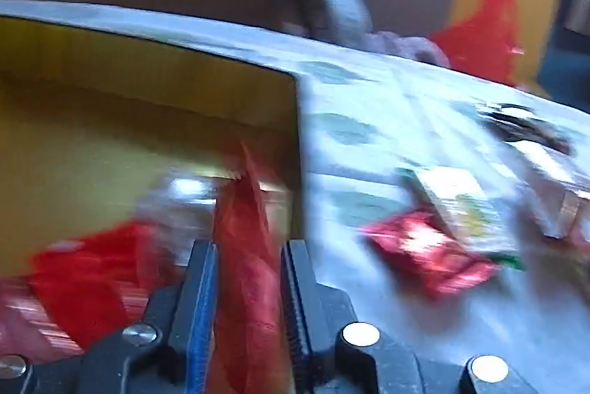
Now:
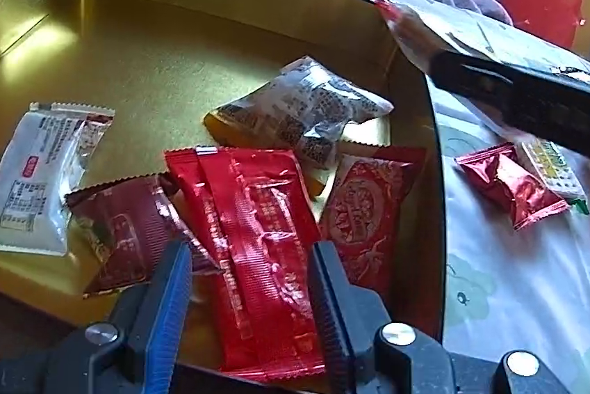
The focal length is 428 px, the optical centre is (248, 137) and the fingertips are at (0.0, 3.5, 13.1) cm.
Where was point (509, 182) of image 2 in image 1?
[422, 252]
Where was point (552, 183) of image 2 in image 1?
[475, 244]
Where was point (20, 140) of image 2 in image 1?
out of view
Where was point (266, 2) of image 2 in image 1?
[167, 78]
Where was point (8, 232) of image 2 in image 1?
out of view
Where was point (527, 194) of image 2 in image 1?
[443, 263]
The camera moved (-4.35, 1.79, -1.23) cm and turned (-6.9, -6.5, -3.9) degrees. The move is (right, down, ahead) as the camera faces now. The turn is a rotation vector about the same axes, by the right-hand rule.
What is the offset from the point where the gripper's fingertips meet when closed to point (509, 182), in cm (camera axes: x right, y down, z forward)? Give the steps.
Match in image 1: (422, 252)
Lens distortion: too large to triangulate
Estimated depth ≈ 23.4 cm
Right of the camera ≈ 16.5 cm
Down from the camera ≈ 2.9 cm
From the fingertips = (right, down, depth) − fingertips = (16.5, 2.9, 23.4) − (0.0, 3.5, 13.1) = (16.5, -0.6, 10.3) cm
Would closing now pinch that exact spot? no
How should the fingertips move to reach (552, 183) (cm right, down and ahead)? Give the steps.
Match in image 1: (475, 244)
Lens distortion: too large to triangulate
Estimated depth ≈ 24.4 cm
Right of the camera ≈ 21.3 cm
Down from the camera ≈ 3.2 cm
From the fingertips = (right, down, depth) − fingertips = (21.3, 3.2, 24.4) − (0.0, 3.5, 13.1) = (21.3, -0.3, 11.3) cm
Would closing now pinch that exact spot? no
